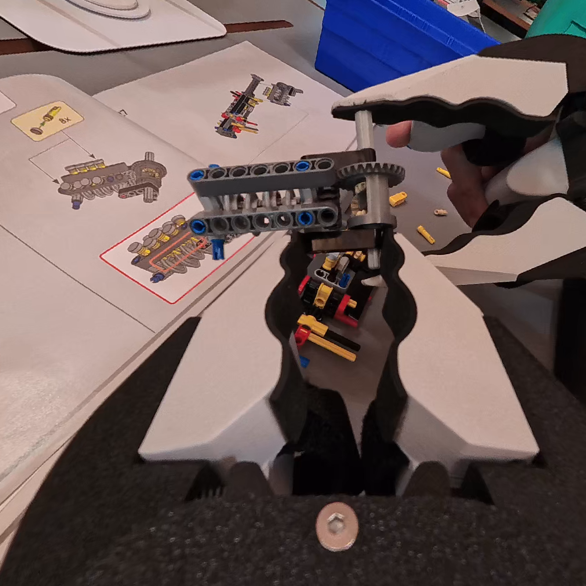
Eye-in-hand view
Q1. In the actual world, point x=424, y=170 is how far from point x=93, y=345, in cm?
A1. 36.9 centimeters.

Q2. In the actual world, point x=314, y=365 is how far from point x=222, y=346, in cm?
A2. 13.3 centimeters.

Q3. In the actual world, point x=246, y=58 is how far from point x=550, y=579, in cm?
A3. 50.1 centimeters.

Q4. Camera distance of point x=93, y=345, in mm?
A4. 188 millimeters.

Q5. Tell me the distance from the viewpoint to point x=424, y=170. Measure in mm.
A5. 395 millimeters.

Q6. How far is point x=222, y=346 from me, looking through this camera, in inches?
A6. 3.5 inches.

